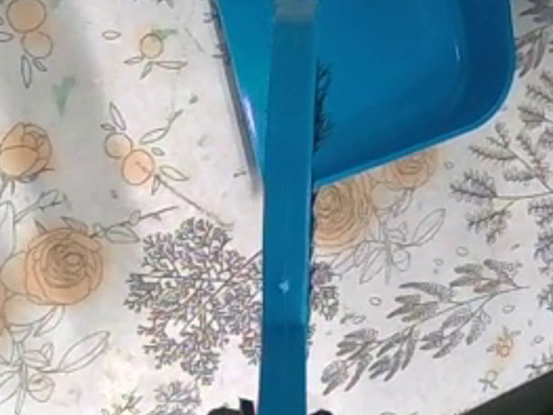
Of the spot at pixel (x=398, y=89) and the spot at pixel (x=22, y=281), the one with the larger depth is the spot at pixel (x=398, y=89).
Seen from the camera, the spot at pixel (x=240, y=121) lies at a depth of 338 mm.
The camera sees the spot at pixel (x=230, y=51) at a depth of 330 mm.
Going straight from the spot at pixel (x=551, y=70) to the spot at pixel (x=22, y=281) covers 247 mm.
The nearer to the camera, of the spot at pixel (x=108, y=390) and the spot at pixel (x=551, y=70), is the spot at pixel (x=108, y=390).
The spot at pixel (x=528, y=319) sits 403 mm from the camera.
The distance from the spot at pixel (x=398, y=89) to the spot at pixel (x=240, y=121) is 70 mm.
